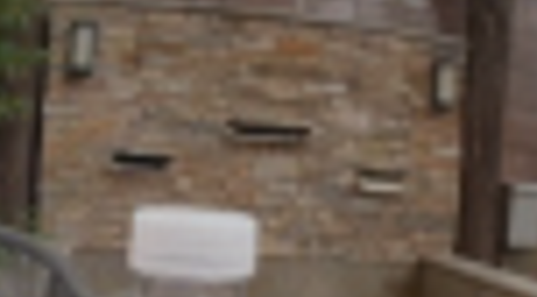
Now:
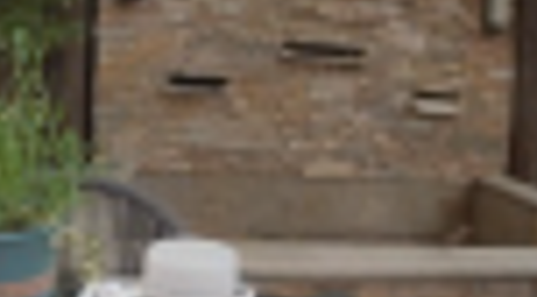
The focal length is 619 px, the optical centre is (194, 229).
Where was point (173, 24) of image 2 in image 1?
[118, 102]
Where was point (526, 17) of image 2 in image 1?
[475, 94]
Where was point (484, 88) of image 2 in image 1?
[430, 166]
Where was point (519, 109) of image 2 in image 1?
[467, 187]
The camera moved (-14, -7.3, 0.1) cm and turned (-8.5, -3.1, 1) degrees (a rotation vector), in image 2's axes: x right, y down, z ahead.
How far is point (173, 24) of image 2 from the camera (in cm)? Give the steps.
In image 1: (118, 102)
Lens distortion: too large to triangulate
Depth by eye ≈ 317.7 cm
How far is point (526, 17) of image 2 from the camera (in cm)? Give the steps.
In image 1: (475, 94)
Lens distortion: too large to triangulate
Depth by eye ≈ 327.2 cm
